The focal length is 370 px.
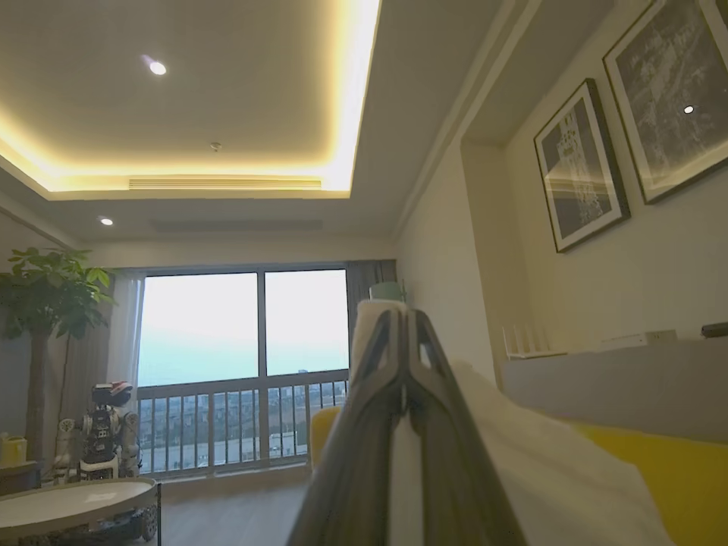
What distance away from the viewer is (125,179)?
10.277 feet

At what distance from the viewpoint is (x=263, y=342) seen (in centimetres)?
383.3

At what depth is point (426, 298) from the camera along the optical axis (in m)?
2.939

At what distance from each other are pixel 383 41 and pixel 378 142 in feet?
2.488

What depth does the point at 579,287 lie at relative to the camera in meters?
1.541

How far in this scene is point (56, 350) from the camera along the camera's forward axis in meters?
3.248

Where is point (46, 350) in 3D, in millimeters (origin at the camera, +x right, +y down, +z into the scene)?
(-2281, 562, 2786)

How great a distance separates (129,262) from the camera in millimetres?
3628

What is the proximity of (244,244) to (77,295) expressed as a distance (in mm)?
1401

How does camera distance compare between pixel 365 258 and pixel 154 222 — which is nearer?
pixel 154 222

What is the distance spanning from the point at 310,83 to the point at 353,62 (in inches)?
11.86

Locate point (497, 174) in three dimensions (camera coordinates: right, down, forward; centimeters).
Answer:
(77.9, -57.2, 211.8)

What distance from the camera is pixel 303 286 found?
4036 millimetres

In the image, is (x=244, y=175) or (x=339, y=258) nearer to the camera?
(x=244, y=175)

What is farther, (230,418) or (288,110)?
(230,418)

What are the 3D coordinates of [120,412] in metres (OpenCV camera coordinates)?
(-1.594, 0.920, 2.504)

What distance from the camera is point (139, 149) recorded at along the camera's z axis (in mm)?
2844

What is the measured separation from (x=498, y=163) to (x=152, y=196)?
2554mm

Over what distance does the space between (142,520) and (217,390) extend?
1414 millimetres

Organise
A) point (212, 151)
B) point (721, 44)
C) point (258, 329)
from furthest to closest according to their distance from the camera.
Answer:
point (258, 329) > point (212, 151) > point (721, 44)

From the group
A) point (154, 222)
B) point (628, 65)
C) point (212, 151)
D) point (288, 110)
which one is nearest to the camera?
point (628, 65)

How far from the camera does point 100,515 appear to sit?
1481mm

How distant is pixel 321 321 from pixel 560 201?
2.809 meters
